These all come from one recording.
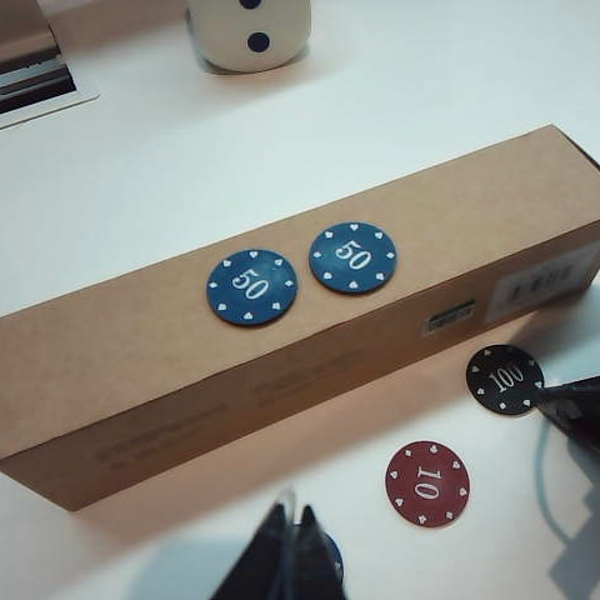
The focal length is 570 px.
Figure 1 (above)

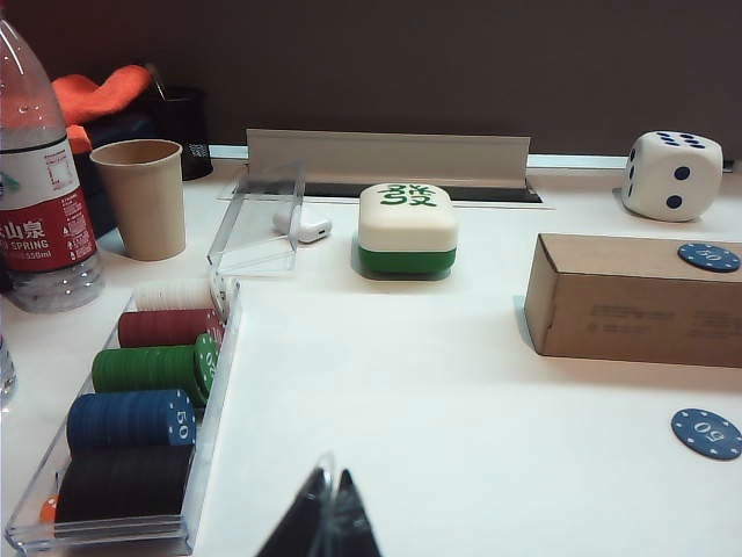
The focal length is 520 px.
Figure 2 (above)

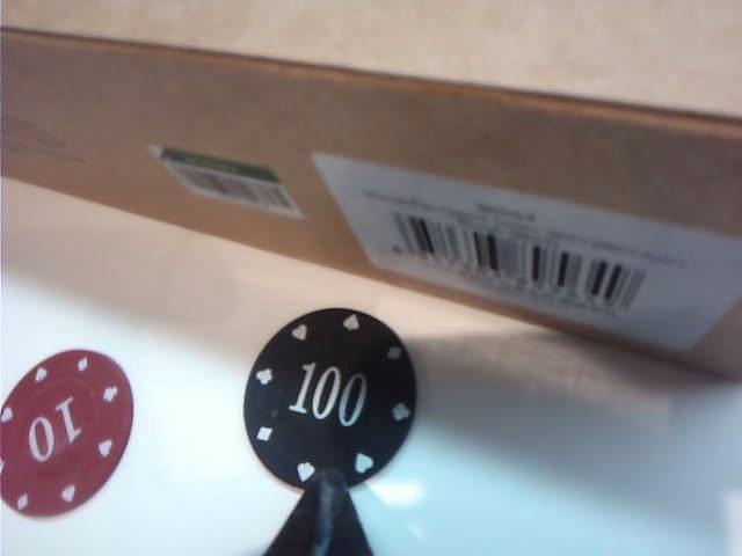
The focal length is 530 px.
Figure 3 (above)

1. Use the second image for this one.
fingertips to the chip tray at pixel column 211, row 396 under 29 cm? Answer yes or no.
yes
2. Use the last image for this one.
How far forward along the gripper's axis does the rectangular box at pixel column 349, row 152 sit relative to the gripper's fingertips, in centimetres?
0.9 cm
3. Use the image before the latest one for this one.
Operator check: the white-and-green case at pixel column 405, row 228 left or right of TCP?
right
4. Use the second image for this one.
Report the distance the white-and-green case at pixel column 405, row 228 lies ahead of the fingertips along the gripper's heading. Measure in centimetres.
33.9 cm
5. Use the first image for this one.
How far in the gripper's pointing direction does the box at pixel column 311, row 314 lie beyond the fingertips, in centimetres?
14.0 cm
